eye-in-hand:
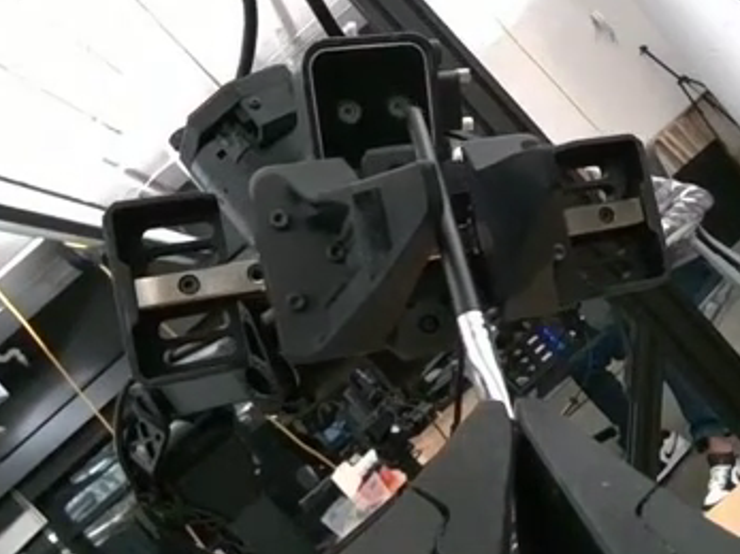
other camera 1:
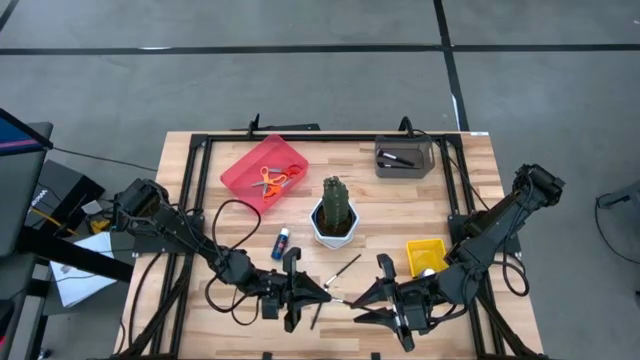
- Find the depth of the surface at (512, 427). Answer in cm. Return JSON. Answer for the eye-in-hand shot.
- {"estimate_cm": 9.1}
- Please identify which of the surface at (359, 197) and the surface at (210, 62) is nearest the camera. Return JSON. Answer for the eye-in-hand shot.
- {"estimate": "surface at (359, 197)"}
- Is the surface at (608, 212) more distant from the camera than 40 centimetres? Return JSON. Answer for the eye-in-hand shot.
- {"estimate": false}
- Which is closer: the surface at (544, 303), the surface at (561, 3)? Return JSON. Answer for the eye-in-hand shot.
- {"estimate": "surface at (544, 303)"}
